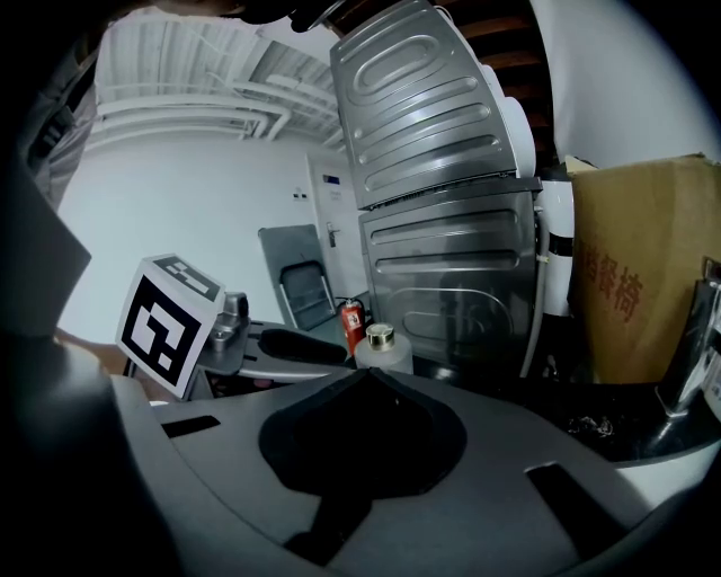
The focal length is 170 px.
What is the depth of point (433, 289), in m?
0.464
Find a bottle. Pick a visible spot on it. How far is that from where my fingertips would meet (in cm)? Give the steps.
Where the fingertips would meet: at (356, 366), depth ≈ 10.7 cm
Bottle: at (384, 349), depth ≈ 16.9 cm
Ahead = object depth − fingertip depth = 16.9 − 10.7 = 6.2 cm
Right of the fingertips ≈ 2.5 cm
Down from the fingertips ≈ 1.2 cm
Straight-line distance = √(ahead² + right² + down²) = √(6.2² + 2.5² + 1.2²) = 6.8 cm
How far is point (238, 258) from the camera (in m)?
1.333
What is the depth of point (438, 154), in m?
0.339
